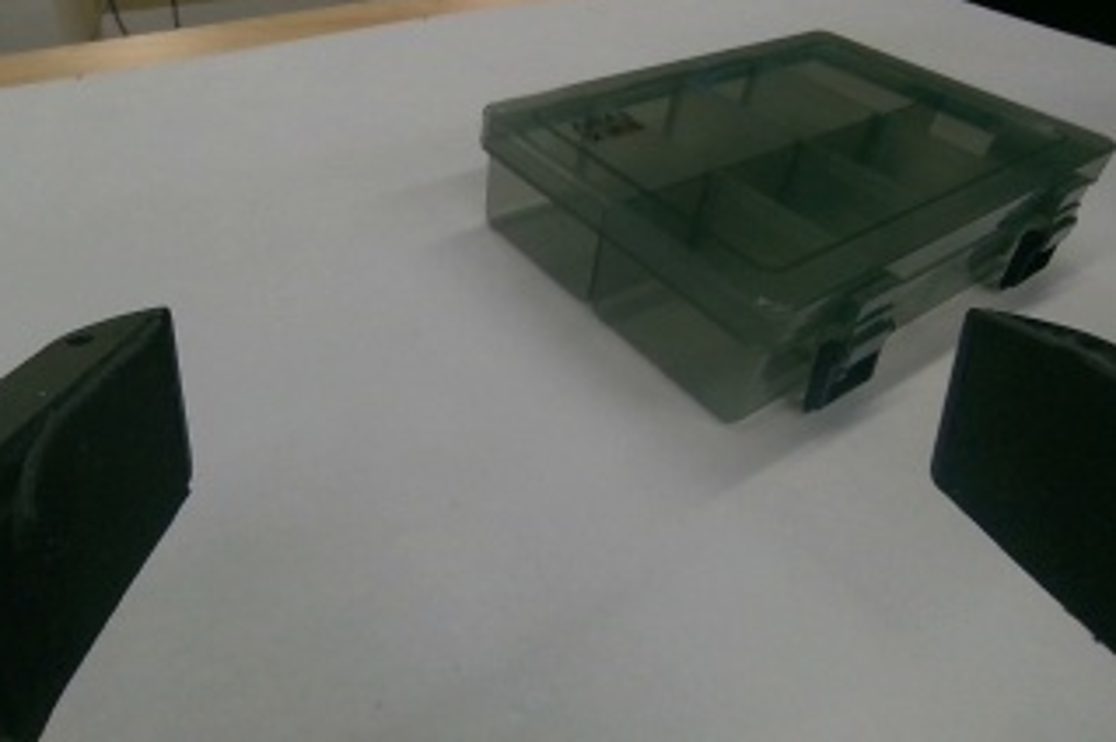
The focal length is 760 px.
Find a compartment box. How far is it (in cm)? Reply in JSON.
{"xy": [708, 190], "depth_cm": 24.5}
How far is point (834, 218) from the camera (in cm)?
27.1
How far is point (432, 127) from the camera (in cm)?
35.7
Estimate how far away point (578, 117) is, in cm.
28.1
